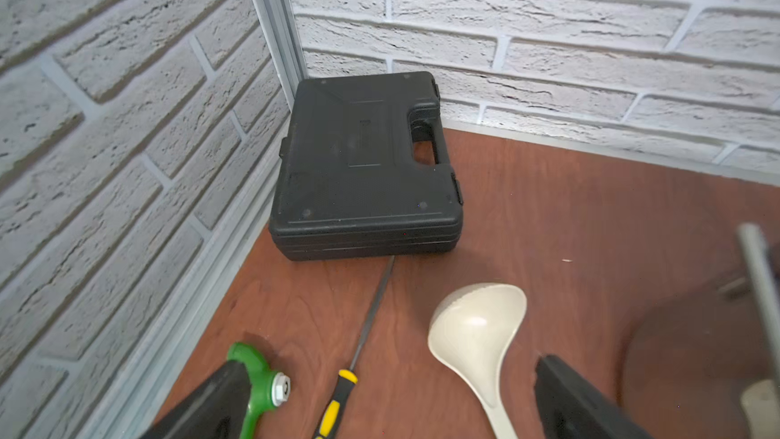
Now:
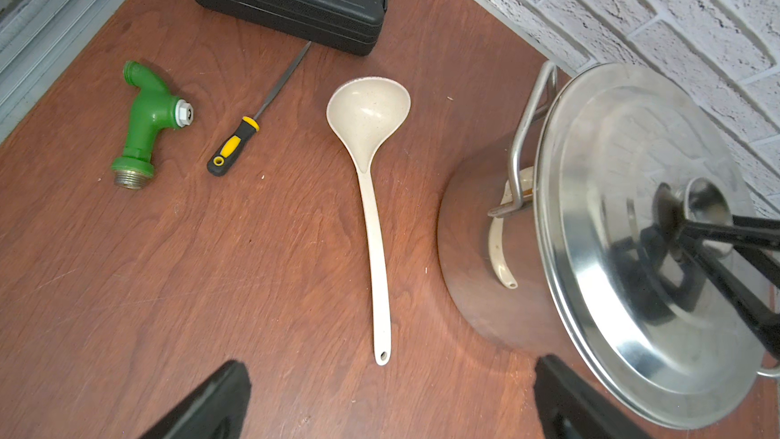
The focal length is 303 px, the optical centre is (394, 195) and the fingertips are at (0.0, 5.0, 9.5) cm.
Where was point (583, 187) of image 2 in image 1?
out of view
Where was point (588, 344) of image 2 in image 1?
out of view
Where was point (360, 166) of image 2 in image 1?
[486, 397]
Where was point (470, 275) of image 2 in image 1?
out of view
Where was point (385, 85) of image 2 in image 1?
[489, 288]
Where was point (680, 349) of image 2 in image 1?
out of view
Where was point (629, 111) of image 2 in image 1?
out of view
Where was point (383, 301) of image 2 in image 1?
out of view
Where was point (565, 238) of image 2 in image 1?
out of view
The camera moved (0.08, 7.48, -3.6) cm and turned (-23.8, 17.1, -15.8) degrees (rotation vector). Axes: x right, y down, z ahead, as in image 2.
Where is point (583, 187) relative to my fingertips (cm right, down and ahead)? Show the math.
In image 1: out of view, so can't triangulate
Depth: about 20.5 cm
Right of the camera = (x - centre x) * depth / focal length = (583 - 394) * 20.5 / 303 = 12.8 cm
Down from the camera = (y - centre y) * depth / focal length = (187 - 195) * 20.5 / 303 = -0.5 cm
From the fingertips = (right, down, depth) - fingertips = (12.8, -0.5, 20.5) - (0.0, 5.0, 9.5) = (12.8, -5.5, 11.0) cm
Between the fingers? no
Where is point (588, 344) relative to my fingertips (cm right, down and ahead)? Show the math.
In image 1: out of view, so can't triangulate
Depth: about 19.1 cm
Right of the camera: about 12.3 cm
Down from the camera: about 8.8 cm
From the fingertips = (right, down, depth) - fingertips = (12.3, 8.8, 19.1) - (0.0, 5.0, 9.5) = (12.3, 3.8, 9.6) cm
Between the fingers? no
